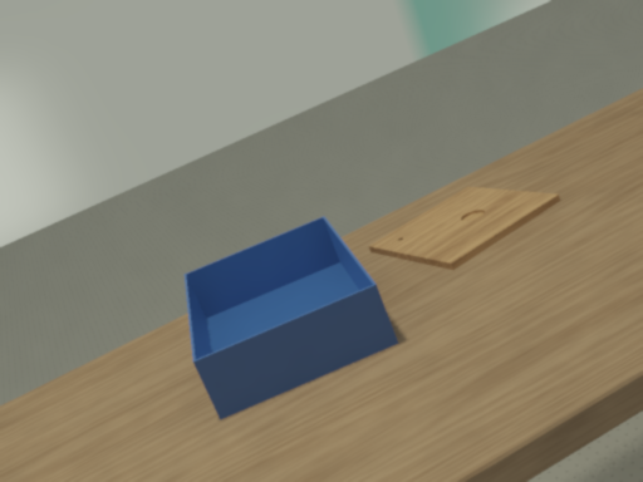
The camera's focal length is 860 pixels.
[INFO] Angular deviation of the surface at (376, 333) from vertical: 0 degrees
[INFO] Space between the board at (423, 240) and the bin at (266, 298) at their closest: 3.5cm
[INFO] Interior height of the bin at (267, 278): 5.9cm
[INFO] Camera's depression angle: 19 degrees
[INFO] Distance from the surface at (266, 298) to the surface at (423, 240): 19.1cm
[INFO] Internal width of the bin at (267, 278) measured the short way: 16.8cm
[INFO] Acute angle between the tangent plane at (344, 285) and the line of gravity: 89 degrees
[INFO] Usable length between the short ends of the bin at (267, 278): 24.3cm
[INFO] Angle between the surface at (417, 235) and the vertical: 90 degrees
